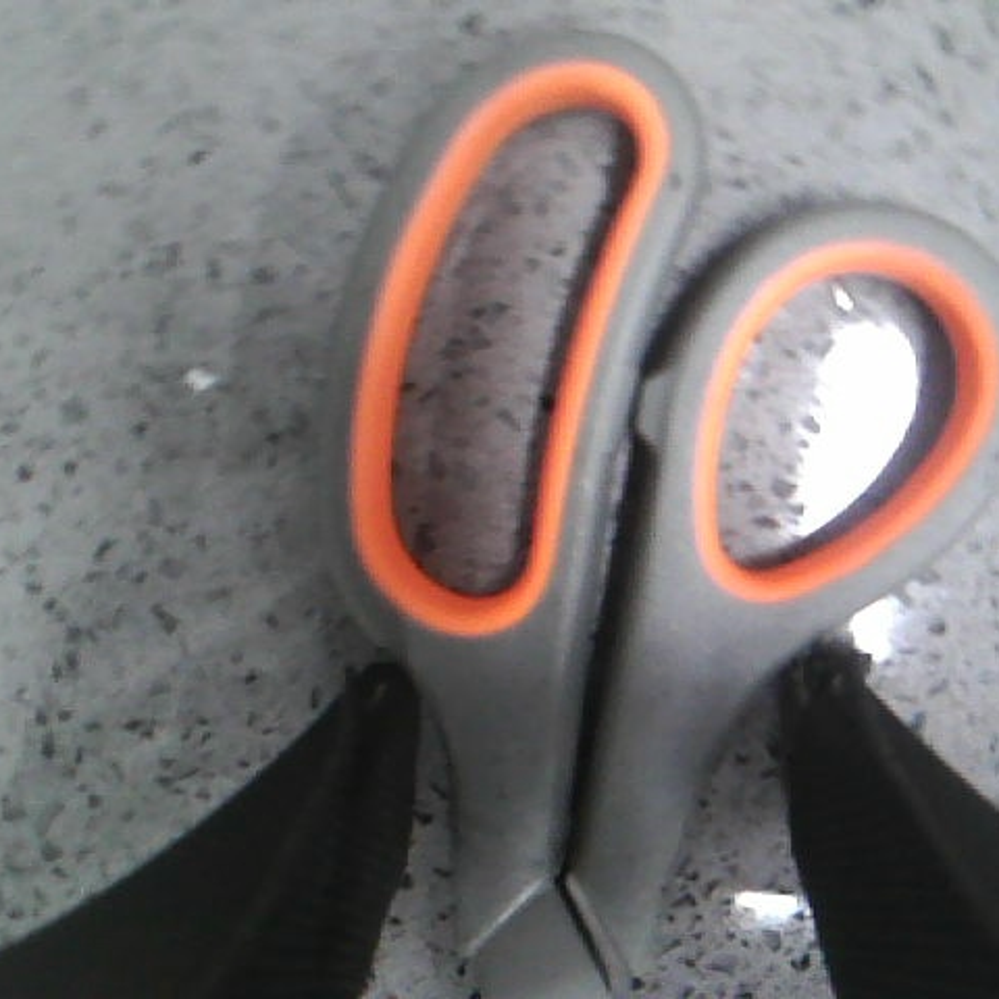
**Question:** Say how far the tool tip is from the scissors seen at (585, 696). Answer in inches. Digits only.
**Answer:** 0.3

